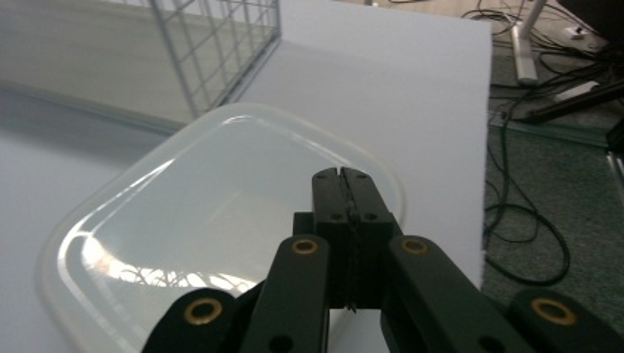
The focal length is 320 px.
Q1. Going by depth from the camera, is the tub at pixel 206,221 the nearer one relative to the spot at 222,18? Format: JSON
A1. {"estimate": true}

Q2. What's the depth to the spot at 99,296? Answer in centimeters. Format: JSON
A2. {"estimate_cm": 17.3}

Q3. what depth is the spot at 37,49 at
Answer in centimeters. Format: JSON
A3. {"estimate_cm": 30.0}

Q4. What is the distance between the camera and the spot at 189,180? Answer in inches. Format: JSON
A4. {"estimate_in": 8.7}

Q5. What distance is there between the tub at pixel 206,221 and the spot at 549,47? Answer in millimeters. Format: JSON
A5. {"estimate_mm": 1806}

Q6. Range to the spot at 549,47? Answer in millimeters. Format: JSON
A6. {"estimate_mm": 1443}

